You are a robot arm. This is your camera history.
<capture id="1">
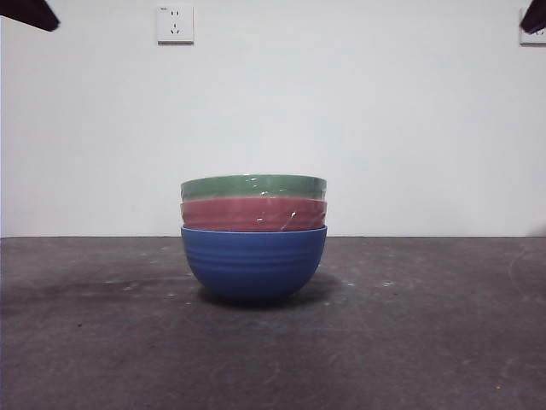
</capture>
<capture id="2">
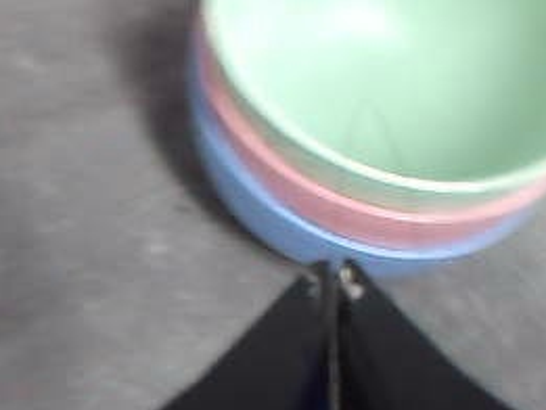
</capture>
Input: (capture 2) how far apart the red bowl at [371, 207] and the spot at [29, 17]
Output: approx. 0.213 m
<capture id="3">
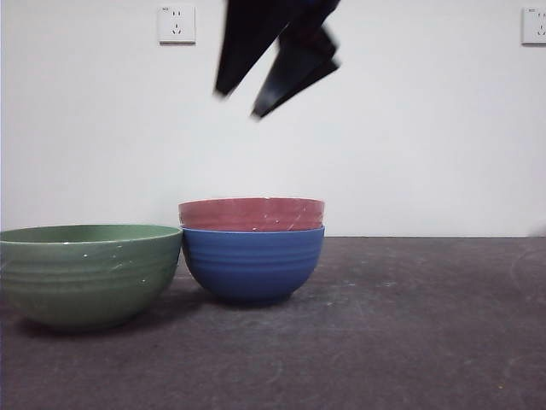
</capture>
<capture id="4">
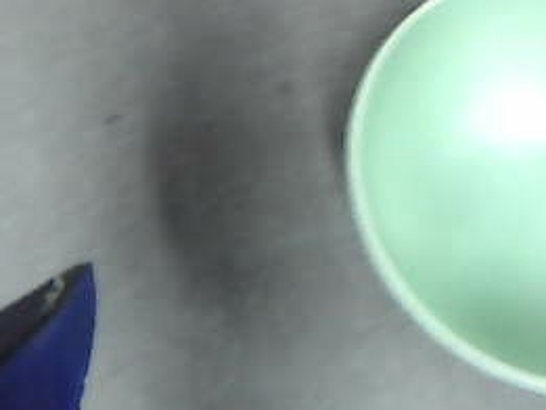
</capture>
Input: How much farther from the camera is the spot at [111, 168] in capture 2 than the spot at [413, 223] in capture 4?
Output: 0.060 m
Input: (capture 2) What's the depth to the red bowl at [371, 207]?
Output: approx. 0.312 m
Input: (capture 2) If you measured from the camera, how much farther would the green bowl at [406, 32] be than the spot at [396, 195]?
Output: approx. 0.130 m
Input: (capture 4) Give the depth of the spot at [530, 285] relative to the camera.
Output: approx. 0.360 m
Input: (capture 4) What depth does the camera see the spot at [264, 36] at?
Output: approx. 0.418 m
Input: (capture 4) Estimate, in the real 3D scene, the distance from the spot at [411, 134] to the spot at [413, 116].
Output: approx. 0.008 m
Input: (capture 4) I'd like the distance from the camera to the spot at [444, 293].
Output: approx. 0.339 m
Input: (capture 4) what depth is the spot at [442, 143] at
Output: approx. 0.377 m
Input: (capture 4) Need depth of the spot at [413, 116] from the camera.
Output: approx. 0.360 m
